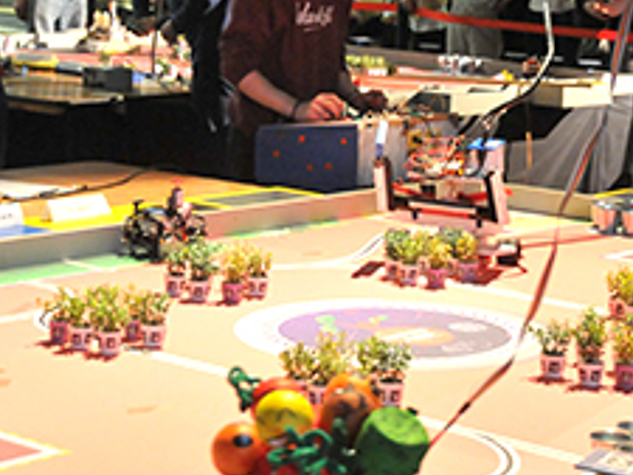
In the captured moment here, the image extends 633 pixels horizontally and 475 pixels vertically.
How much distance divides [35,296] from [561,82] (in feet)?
13.6

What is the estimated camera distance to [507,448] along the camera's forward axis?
7.70 feet

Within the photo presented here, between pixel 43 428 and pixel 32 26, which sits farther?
pixel 32 26

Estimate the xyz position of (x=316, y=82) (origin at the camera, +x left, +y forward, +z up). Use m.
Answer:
(0.00, 4.87, 0.47)

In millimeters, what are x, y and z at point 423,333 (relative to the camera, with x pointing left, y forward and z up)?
(-196, 2973, -174)

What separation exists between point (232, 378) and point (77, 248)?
1.48m

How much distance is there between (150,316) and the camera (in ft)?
9.15

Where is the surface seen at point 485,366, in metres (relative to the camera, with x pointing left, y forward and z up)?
(-0.29, 2.76, -0.22)

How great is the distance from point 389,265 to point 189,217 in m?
0.45

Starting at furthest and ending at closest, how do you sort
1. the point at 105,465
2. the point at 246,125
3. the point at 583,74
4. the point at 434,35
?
the point at 434,35, the point at 583,74, the point at 246,125, the point at 105,465

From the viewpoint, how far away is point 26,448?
2266 millimetres

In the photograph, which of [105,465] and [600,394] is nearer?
[105,465]

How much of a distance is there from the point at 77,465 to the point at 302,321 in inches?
34.2

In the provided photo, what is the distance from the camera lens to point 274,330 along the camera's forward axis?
294cm

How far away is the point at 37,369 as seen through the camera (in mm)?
2653

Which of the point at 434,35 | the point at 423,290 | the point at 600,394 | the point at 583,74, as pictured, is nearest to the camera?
the point at 600,394

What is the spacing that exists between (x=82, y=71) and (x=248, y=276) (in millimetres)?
3638

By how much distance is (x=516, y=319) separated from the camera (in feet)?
10.1

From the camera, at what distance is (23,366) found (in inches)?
105

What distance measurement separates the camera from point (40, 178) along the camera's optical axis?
14.0 ft

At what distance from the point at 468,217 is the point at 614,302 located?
0.73m

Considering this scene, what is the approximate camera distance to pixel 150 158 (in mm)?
6538

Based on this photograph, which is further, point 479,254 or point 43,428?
point 479,254
